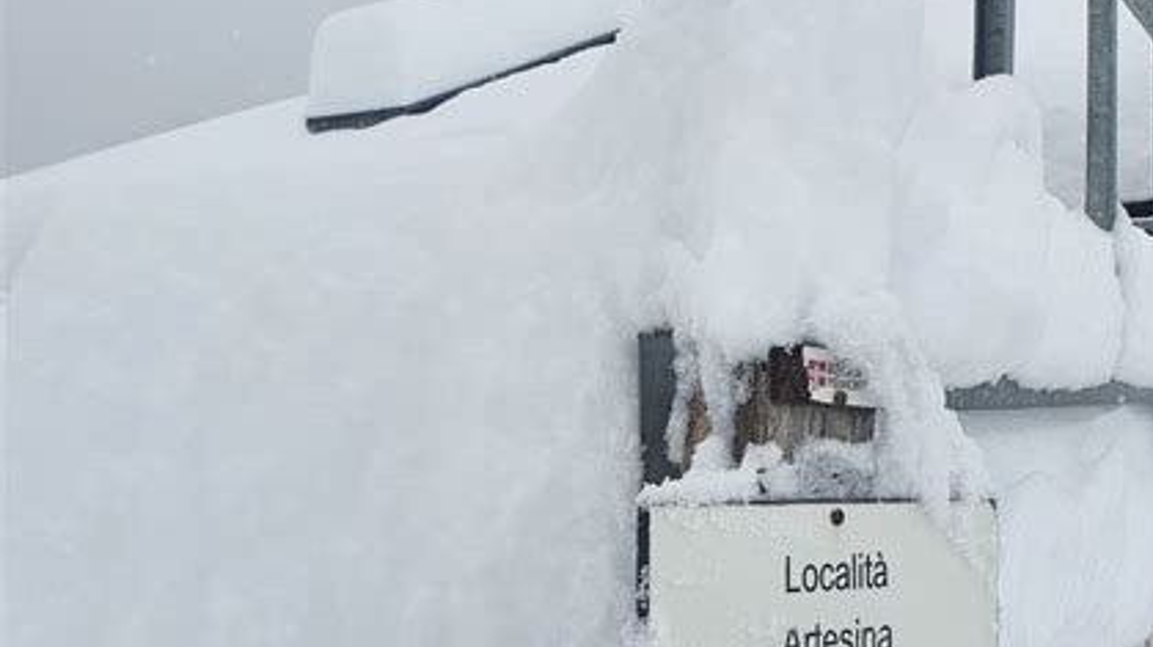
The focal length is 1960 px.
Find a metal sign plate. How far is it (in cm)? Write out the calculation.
Location: (818, 629)
Edges: (648, 642), (994, 612)
Size in the image = sqrt((994 - 648)**2 + (642 - 612)**2) = 347 px
Real size ~ 29.9 cm
Distance from the camera = focal length * real size / size in the image = 1960 * 29.9 / 347 = 168.9 cm
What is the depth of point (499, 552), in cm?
214.5
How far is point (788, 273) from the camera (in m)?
1.80
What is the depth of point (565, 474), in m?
2.06
